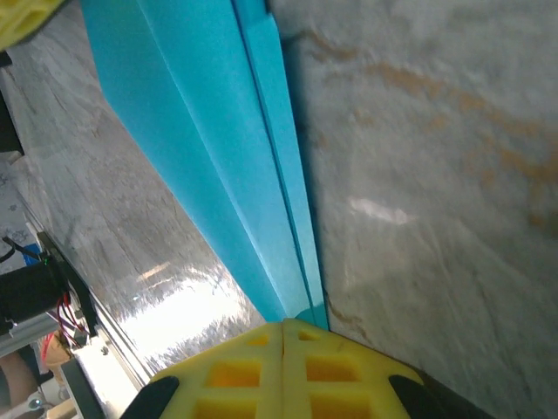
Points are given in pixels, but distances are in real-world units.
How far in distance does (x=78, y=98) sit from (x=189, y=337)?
0.13 meters

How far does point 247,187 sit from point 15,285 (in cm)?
43.5

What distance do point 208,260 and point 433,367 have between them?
0.259 ft

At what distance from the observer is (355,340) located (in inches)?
3.03

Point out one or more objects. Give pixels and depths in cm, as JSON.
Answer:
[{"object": "paper", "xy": [218, 157], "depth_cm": 8.8}]

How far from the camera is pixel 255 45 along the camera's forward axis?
2.59 inches

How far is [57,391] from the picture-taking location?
1.11 m

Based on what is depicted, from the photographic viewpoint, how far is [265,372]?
6.6cm

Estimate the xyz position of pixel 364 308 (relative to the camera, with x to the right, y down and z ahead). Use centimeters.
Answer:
(1.8, 2.1, 7.2)

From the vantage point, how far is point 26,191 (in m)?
0.49

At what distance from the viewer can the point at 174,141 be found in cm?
10.5

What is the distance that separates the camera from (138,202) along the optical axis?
0.512 feet

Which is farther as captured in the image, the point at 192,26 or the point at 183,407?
the point at 192,26

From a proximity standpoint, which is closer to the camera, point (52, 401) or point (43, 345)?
point (43, 345)

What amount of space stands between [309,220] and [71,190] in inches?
9.81

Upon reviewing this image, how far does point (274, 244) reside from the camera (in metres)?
0.08

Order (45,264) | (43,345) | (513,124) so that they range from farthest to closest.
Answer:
1. (43,345)
2. (45,264)
3. (513,124)

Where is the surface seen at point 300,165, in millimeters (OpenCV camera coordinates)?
(4, -9, 70)
